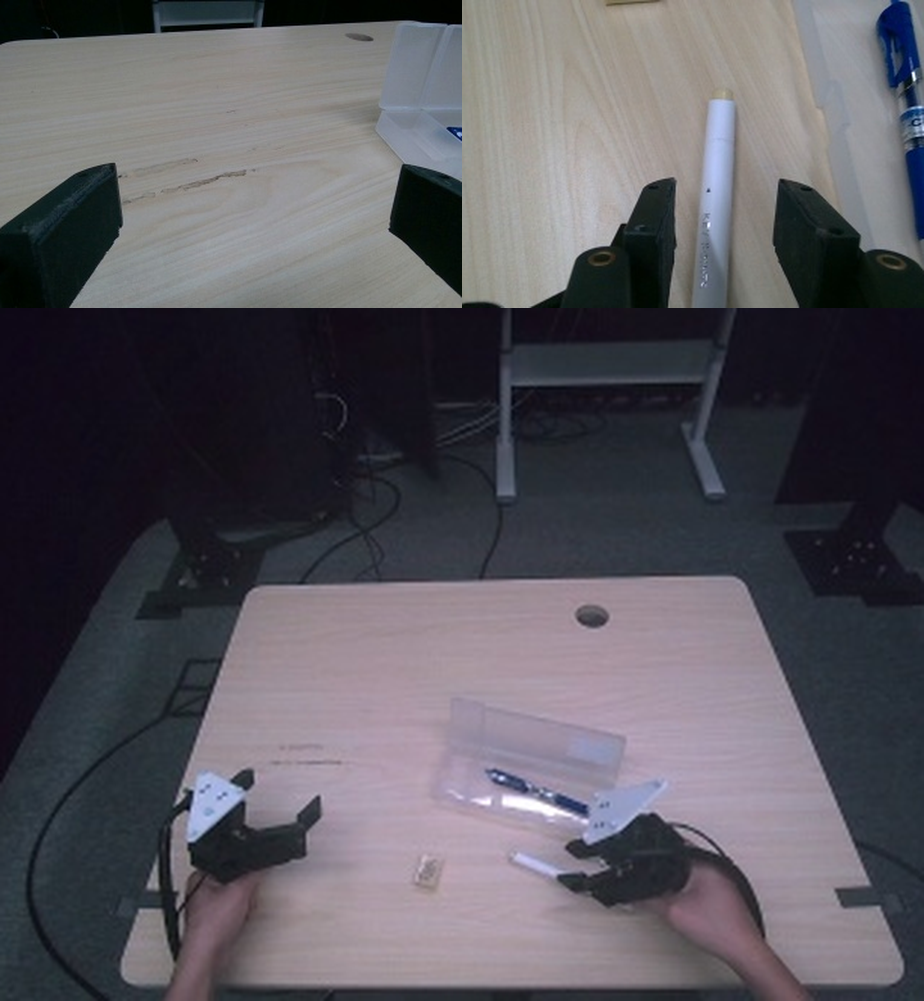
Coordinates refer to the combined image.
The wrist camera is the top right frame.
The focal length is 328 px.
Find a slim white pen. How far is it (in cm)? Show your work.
Location: (715, 225)
Edges: (700, 225), (730, 226)
Size in the image = sqrt((730 - 700)^2 + (226 - 225)^2) = 30 px
True size: about 1.2 cm
Depth = focal length * true size / size in the image = 328 * 1.2 / 30 = 13.1 cm
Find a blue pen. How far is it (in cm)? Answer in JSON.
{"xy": [919, 143], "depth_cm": 13.7}
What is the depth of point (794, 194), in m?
0.09
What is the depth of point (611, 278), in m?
0.06
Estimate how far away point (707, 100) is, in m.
0.16
